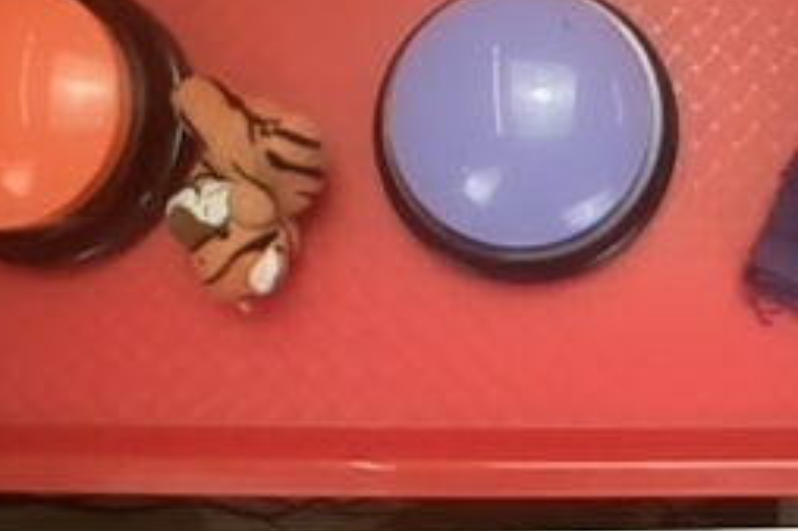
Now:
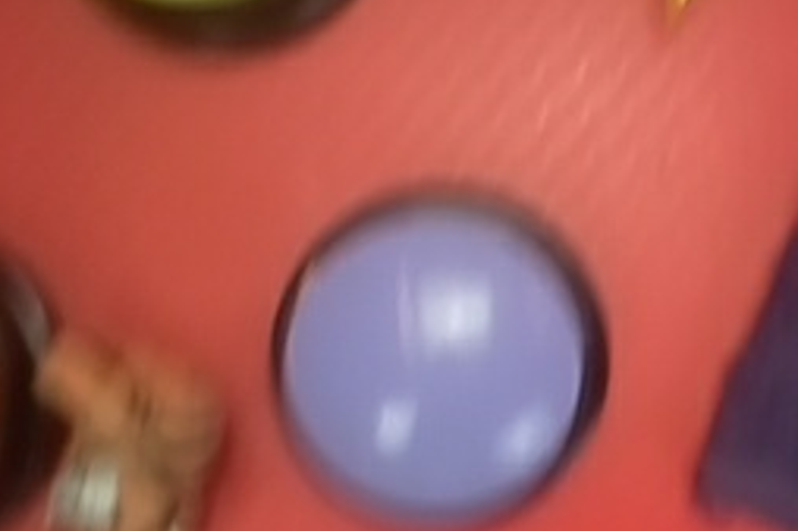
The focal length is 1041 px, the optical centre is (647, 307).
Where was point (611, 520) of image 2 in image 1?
[665, 299]
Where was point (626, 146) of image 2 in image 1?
out of view
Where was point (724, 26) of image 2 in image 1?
out of view
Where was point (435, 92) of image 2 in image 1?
out of view
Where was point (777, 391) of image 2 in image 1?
out of view
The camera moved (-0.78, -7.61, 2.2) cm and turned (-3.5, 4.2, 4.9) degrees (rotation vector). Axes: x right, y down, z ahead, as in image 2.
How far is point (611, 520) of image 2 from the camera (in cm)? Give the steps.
Same point in image 1: (665, 299)
Lens distortion: small
Corrected for the turn = (665, 299) rotated by (3.5, -4.2, -4.9) degrees = (585, 237)
Shift in y = 237 − 520 = -283 px
Pixels from centre = 237 − 307 = -70 px
Depth = (focal length × move down − pixels from centre × move ahead) / shift = (1041 × (-7.61) − (-70) × 2.2) / (-283) = (-7922.01 − (-154)) / (-283) = -7768.01 / (-283) = 27.4 cm
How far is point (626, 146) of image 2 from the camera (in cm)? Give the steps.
Same point in image 1: out of view, so can't triangulate
Depth by eye ≈ 27.8 cm
